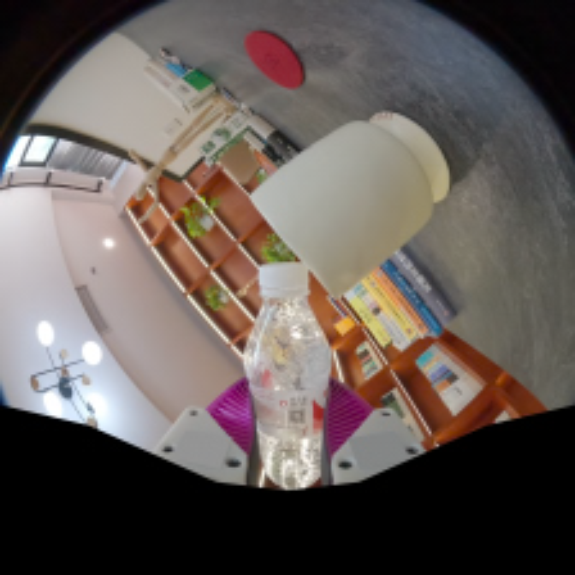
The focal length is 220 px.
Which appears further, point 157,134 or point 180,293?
point 180,293

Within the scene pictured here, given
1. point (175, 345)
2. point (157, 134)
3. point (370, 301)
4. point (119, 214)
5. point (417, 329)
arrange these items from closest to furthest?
point (417, 329), point (370, 301), point (157, 134), point (175, 345), point (119, 214)

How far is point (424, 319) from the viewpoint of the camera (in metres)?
0.266

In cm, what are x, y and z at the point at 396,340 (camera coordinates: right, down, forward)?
(17.7, 8.7, 33.0)

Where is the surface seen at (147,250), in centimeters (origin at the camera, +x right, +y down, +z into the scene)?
(-183.3, -47.5, 247.9)

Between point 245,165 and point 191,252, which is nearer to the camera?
point 245,165

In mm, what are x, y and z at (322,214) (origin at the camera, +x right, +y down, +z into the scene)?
(16, -34, 100)

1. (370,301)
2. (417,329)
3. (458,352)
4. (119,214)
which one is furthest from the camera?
(119,214)

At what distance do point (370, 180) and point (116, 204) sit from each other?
351.2cm

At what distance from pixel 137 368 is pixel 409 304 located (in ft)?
6.371

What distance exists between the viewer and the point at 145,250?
247.4 cm

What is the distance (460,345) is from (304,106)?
1.602 meters

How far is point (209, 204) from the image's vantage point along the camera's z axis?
2.312 m

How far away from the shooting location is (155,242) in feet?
7.952

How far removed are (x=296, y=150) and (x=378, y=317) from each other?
309mm

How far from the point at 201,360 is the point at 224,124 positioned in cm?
226.8

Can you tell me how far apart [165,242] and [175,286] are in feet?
2.007

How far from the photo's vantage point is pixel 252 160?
96.2 centimetres

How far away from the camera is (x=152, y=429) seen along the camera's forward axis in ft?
3.625

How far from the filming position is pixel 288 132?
0.298 meters

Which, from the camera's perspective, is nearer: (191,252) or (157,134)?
(157,134)

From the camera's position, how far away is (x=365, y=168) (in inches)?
3.80

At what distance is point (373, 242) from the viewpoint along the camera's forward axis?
108mm
